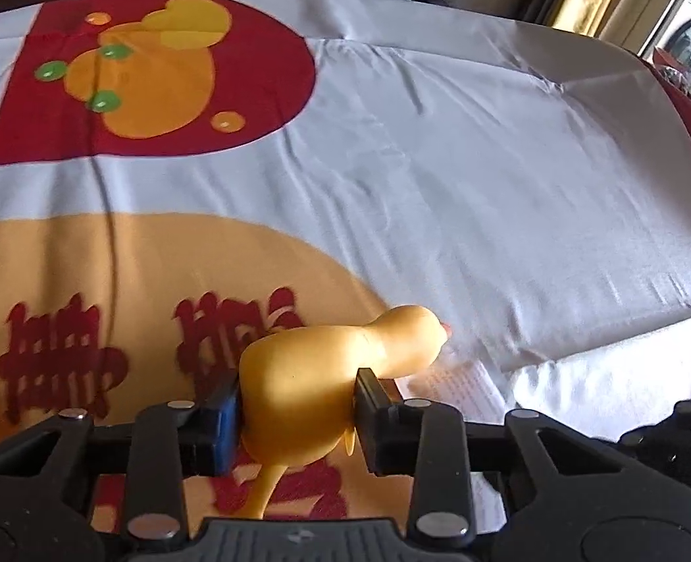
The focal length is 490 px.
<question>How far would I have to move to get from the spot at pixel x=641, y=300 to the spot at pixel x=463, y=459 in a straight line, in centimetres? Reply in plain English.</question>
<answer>Measured in 3D, the distance from the spot at pixel x=641, y=300 to the spot at pixel x=463, y=459 is 29.2 cm.</answer>
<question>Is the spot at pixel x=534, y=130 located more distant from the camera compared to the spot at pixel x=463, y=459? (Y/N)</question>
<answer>Y.</answer>
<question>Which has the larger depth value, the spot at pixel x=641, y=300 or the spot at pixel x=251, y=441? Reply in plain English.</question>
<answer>Of the spot at pixel x=641, y=300 and the spot at pixel x=251, y=441, the camera is farther from the spot at pixel x=641, y=300.</answer>
